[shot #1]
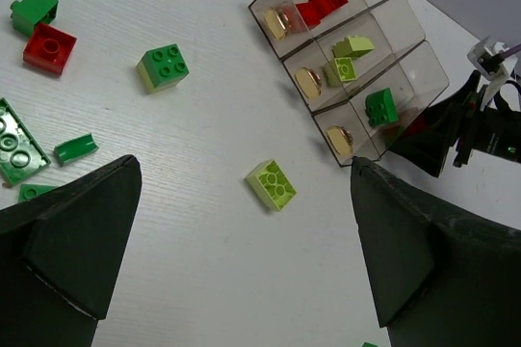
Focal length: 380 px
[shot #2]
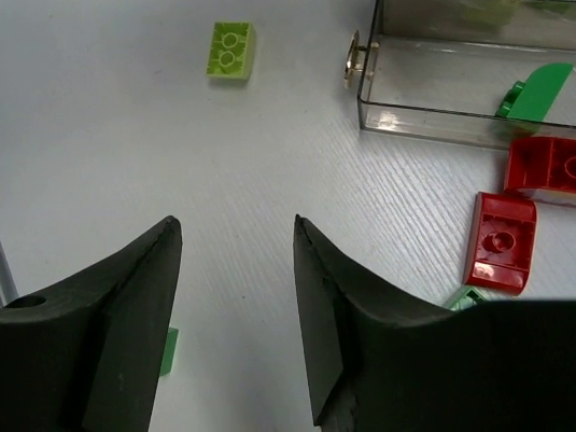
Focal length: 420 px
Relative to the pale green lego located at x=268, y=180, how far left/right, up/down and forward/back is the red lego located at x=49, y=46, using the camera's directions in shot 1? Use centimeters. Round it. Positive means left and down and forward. (19, -13, -9)
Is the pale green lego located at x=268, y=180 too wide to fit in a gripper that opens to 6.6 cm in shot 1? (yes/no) No.
